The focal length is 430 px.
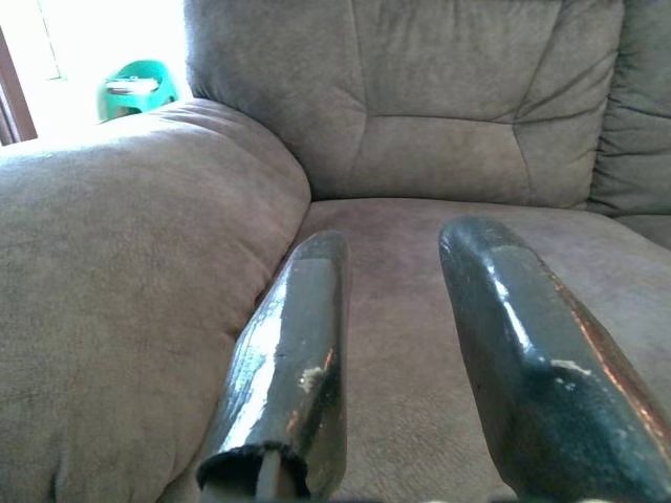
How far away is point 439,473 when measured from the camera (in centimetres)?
26.4

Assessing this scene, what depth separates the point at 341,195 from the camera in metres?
0.66

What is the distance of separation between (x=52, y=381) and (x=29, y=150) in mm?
226

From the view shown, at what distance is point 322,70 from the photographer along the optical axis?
0.62 m

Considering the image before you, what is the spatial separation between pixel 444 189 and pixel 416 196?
1.69 inches

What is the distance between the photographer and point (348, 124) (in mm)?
633

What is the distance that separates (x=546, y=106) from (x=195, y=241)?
576 mm

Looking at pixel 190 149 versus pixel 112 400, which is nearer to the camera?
pixel 112 400

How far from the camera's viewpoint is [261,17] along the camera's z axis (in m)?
0.62

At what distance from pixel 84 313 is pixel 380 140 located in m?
0.50

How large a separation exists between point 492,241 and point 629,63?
753 mm

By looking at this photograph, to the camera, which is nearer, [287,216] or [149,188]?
[149,188]

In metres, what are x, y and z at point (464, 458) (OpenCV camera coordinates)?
(0.084, 0.142, 0.270)

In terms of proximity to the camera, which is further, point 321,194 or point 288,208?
point 321,194

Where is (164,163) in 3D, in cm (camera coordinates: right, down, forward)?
(-15.8, -7.1, 38.7)

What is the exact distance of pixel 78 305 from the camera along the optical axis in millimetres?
227

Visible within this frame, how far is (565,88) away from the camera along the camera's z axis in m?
0.64

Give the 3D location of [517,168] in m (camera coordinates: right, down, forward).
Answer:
(0.281, -0.112, 0.647)

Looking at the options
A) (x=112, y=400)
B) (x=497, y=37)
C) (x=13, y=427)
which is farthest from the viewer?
(x=497, y=37)

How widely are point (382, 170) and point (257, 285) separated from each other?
33.2 centimetres

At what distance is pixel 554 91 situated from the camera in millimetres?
642

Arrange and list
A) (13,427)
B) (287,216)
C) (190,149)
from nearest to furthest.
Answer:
(13,427) < (190,149) < (287,216)

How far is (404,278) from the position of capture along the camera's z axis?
416 mm
